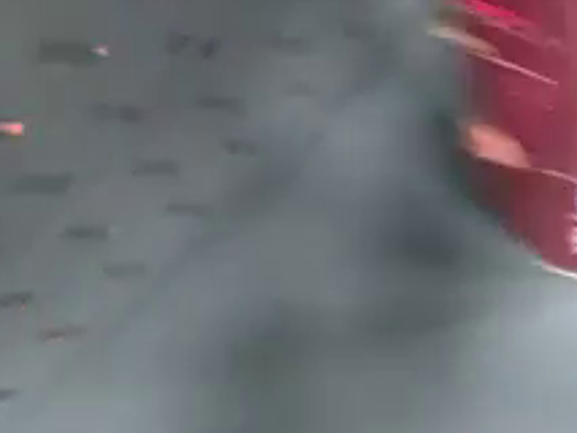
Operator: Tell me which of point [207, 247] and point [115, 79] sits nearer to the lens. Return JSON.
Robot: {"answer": "point [115, 79]"}
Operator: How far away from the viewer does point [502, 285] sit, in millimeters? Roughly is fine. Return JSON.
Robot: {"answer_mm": 239}
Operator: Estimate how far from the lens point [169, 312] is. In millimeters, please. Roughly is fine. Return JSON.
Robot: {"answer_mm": 252}
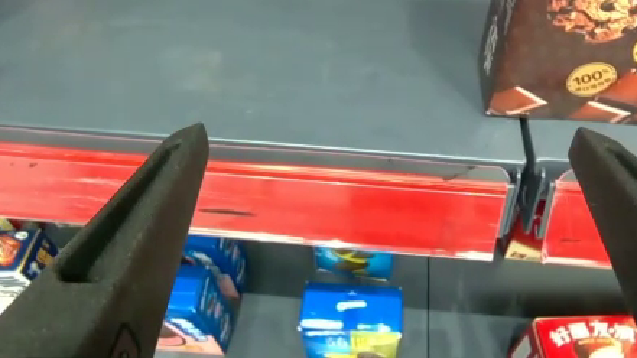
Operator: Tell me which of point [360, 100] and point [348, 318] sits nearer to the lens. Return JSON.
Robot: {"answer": "point [360, 100]"}
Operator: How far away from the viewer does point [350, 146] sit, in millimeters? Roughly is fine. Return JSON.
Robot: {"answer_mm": 216}
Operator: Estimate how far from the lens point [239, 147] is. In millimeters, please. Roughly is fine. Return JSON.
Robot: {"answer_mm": 221}
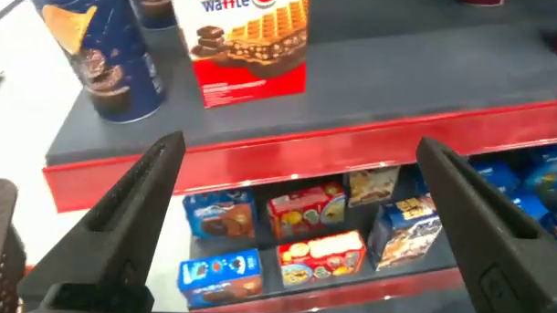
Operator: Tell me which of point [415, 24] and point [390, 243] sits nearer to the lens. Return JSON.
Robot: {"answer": "point [415, 24]"}
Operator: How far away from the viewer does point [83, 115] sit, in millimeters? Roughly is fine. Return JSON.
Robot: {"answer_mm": 260}
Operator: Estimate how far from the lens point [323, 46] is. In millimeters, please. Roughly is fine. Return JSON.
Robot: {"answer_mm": 321}
